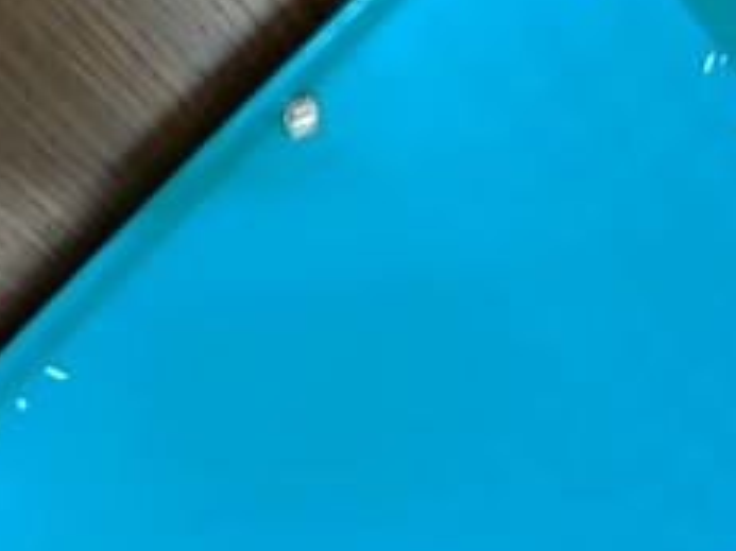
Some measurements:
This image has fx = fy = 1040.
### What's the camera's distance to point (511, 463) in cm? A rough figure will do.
Roughly 30 cm from the viewpoint.

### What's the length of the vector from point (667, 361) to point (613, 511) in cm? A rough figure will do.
It comes to 5 cm.

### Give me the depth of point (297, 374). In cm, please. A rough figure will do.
The depth is 27 cm.

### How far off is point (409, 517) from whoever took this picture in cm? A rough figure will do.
The depth is 30 cm.

